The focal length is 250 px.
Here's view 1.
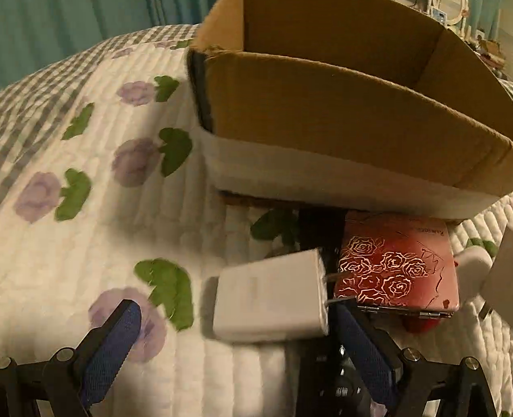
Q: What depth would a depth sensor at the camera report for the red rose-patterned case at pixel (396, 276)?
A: 10.9 cm
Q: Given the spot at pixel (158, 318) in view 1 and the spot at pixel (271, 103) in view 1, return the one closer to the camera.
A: The spot at pixel (271, 103) in view 1
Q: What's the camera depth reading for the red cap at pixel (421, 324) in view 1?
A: 10.5 cm
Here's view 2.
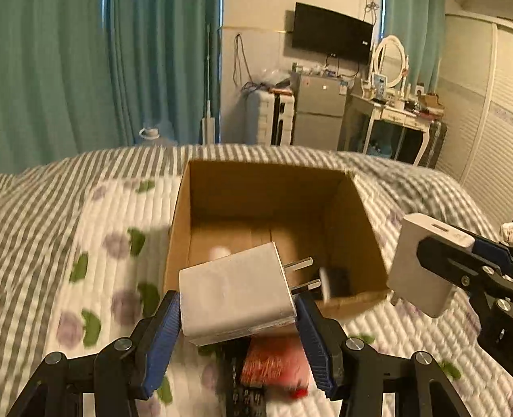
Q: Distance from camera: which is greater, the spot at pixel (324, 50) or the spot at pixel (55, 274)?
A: The spot at pixel (324, 50)
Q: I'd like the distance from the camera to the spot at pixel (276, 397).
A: 20.8 cm
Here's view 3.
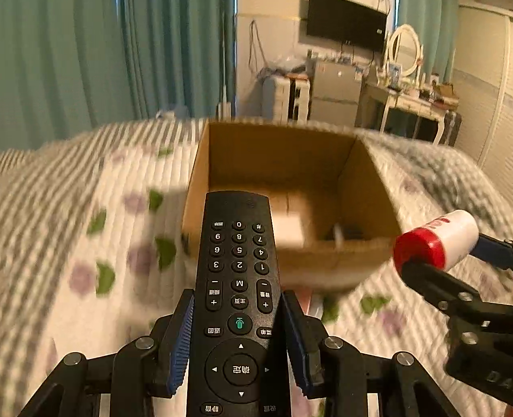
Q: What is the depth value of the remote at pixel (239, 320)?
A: 9.7 cm
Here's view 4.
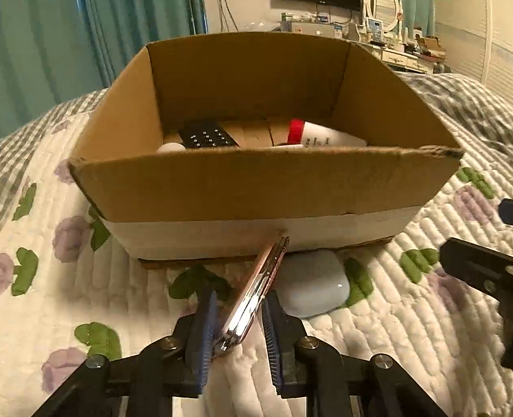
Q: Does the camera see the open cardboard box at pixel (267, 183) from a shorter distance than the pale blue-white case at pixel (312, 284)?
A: Yep
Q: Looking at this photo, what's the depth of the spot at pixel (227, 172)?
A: 9.5 cm
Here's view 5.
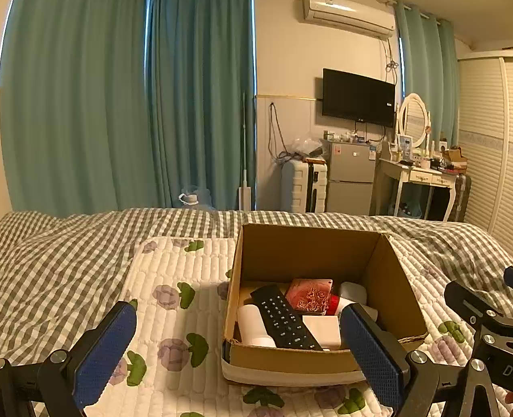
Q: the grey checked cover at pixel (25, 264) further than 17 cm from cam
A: Yep
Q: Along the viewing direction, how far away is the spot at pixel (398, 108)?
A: 193.1 cm
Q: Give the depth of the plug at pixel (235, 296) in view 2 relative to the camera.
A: 10.5 cm
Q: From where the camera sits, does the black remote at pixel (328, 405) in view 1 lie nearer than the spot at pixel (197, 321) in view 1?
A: Yep
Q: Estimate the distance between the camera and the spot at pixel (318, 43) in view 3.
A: 170.6 cm
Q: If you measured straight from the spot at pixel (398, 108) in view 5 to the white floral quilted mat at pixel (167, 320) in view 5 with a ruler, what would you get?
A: 246.2 cm
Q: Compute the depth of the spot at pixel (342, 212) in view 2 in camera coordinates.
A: 33.2 cm
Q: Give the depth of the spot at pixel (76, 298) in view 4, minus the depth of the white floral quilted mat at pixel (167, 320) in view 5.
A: -15.8 cm
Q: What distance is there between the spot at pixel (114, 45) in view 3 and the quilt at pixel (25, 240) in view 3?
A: 189.6 cm
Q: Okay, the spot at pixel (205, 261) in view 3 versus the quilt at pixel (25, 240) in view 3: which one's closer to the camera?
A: The spot at pixel (205, 261) in view 3
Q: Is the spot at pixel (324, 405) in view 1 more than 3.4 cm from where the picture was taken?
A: Yep
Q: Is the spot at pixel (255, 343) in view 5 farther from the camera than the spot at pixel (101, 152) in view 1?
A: Yep
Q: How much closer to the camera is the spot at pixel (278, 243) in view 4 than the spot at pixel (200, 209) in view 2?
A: 21.4 cm
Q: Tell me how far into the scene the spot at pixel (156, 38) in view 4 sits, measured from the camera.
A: 152.0 cm
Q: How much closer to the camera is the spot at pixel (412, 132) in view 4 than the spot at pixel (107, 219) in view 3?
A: 13.7 cm
